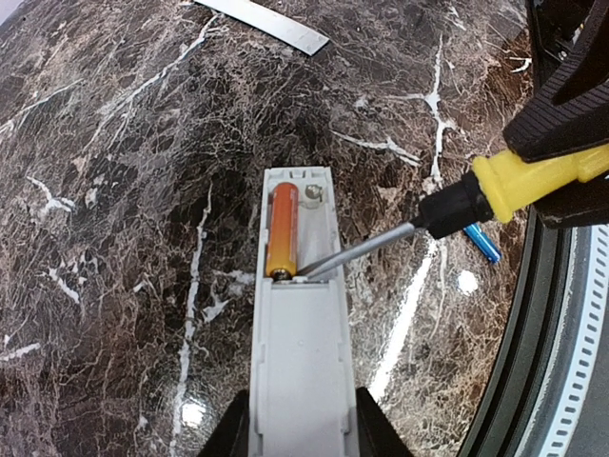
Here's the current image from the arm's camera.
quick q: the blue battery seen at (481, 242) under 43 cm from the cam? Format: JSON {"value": true}
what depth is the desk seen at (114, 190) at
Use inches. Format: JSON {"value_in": 8.6}
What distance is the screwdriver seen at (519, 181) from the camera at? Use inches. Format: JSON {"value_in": 2.6}
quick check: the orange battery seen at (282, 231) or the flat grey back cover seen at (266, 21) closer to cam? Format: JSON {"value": "orange battery"}
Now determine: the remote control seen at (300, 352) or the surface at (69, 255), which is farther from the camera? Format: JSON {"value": "surface at (69, 255)"}
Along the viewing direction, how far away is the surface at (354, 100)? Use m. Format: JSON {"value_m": 0.246}
